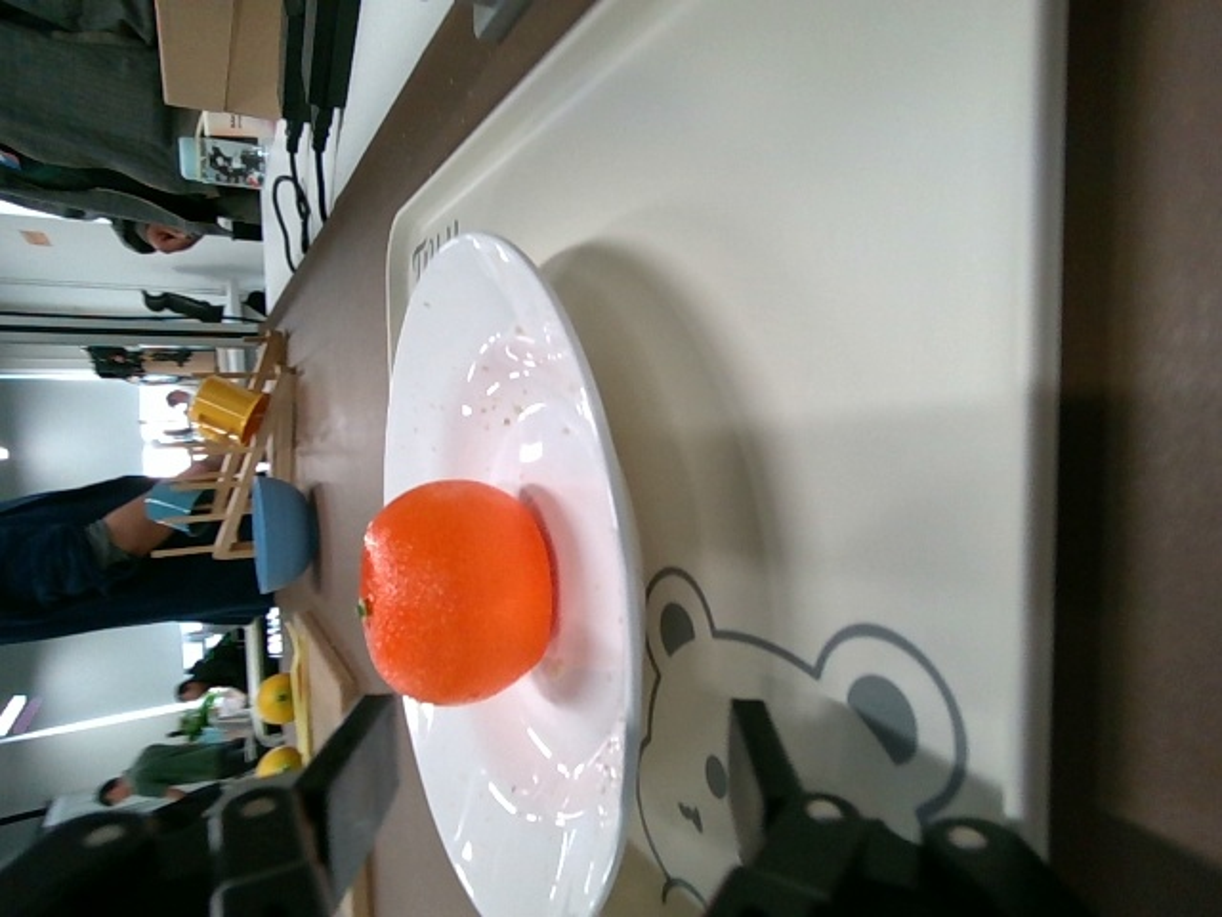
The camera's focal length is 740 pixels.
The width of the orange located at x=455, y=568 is 0.062 m.
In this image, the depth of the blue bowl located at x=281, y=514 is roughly 0.815 m.
